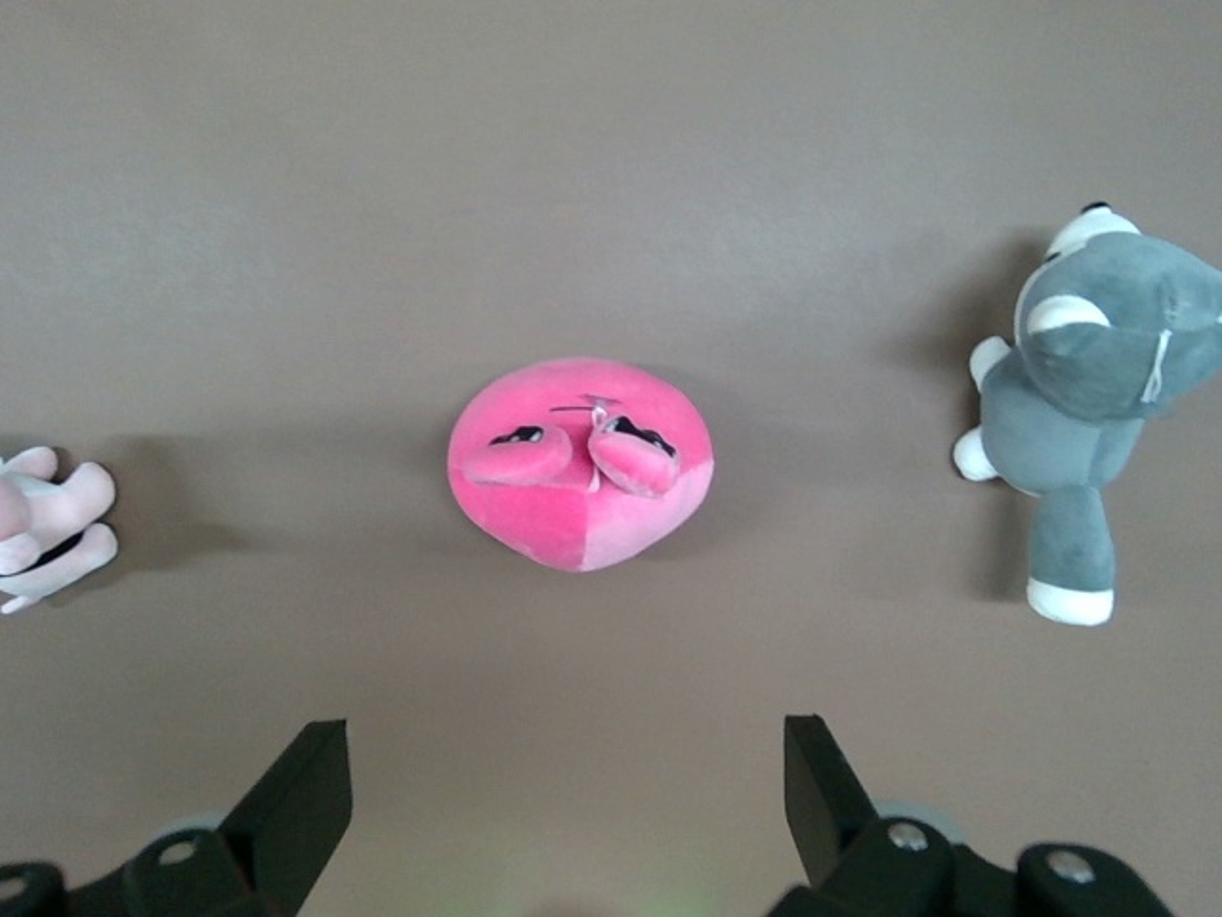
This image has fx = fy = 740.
Please work out how wide the pink toy seen at x=579, y=457 is. About 173 mm
How far does the pink toy seen at x=579, y=457 lie from the point of view of this shot? About 452 mm
Along the viewing direction, how far away is the ear seen at x=524, y=457? About 409 mm
What's the as-the-crow-flies distance from the ear seen at x=524, y=457 to the pink toy seen at x=579, y=457? About 52 mm
